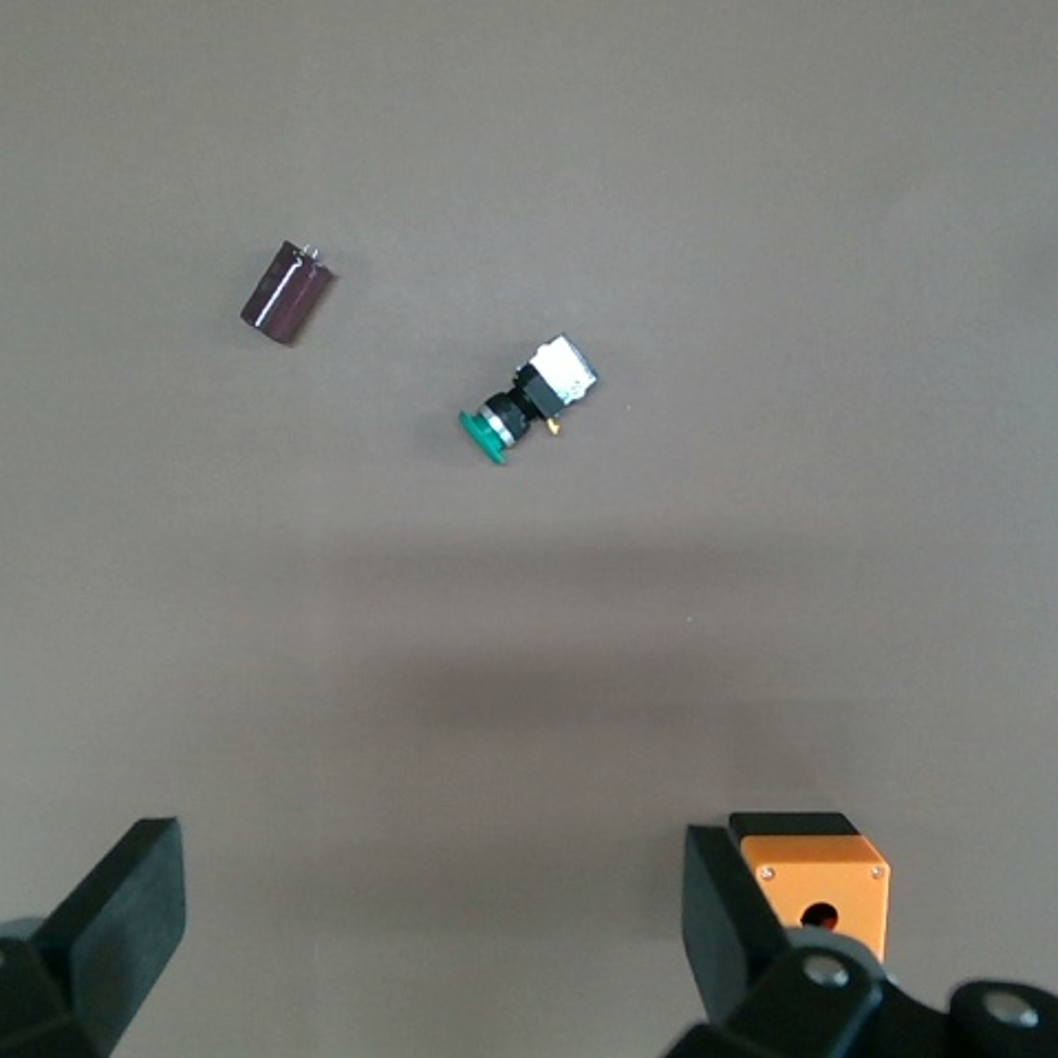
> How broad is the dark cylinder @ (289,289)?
Looks like 3.2cm.
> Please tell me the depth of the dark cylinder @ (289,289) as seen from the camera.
It's about 48.0cm away.
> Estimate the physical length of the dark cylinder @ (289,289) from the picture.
I'd say 5.3cm.
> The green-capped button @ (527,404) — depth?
Depth: 48.7cm.
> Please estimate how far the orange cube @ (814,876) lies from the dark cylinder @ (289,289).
Roughly 44.8cm in a straight line.
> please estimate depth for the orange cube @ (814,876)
Maybe 48.6cm.
